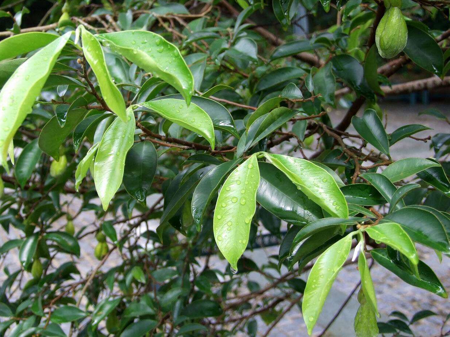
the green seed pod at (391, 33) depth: 497 millimetres
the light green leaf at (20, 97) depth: 325 millimetres
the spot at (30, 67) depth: 334 millimetres
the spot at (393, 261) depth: 390 millimetres
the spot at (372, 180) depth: 433 millimetres
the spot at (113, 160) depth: 414 millimetres
